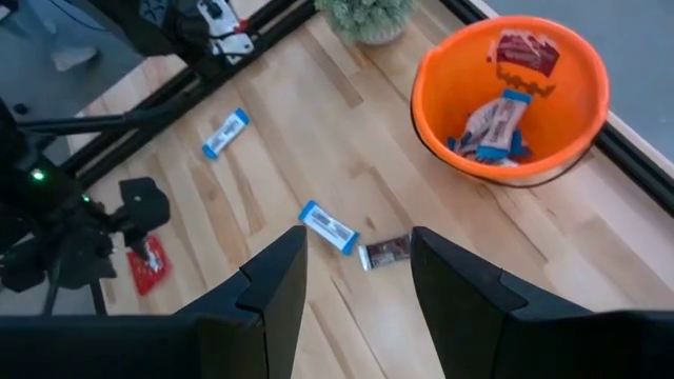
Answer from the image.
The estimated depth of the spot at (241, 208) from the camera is 539 mm.
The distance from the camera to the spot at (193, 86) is 636 mm.
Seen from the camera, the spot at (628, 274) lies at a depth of 363 mm.
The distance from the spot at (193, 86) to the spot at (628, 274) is 698 mm.
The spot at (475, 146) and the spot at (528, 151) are 62 mm apart.
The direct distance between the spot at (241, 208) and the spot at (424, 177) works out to 282 mm.
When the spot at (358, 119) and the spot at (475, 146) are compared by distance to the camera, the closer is the spot at (475, 146).
